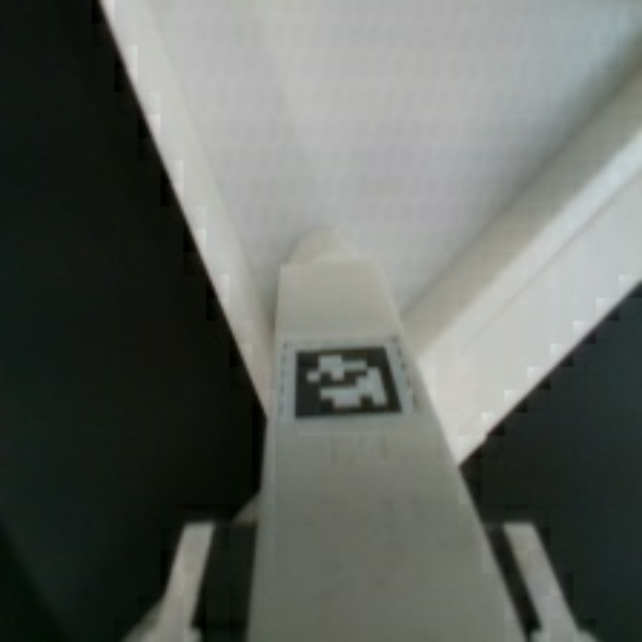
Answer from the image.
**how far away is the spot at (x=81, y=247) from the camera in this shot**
About 15.9 centimetres.

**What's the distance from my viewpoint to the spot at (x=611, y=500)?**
Around 19.9 centimetres.

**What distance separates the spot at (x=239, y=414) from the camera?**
It's 17.5 centimetres away.

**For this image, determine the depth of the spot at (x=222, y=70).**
About 15.3 centimetres.

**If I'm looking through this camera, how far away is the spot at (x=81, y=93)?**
Estimated at 15.1 centimetres.

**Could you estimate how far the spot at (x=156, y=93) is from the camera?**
Roughly 12.7 centimetres.

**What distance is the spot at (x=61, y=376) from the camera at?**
Its depth is about 16.6 centimetres.

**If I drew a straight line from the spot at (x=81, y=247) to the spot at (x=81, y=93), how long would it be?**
Around 3.0 centimetres, point to point.

